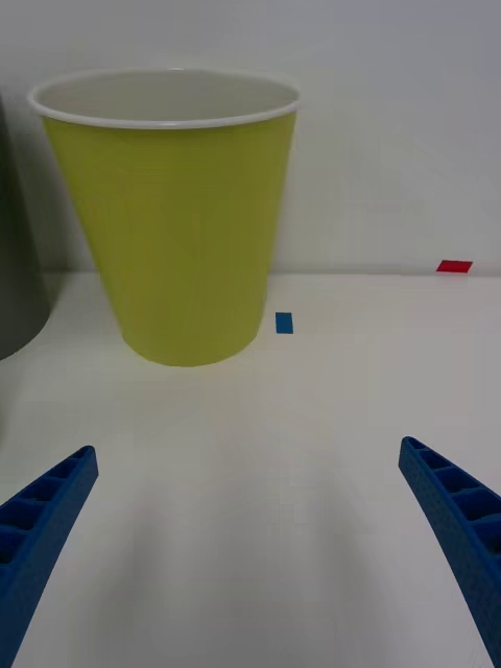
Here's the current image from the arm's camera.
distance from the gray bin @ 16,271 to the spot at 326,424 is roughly 0.319 m
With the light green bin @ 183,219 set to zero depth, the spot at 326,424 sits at 0.069 m.
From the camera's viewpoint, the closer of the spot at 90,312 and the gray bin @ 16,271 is the gray bin @ 16,271.
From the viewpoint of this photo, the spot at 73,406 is 0.367 m away.
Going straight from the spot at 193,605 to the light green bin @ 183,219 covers 0.256 m.
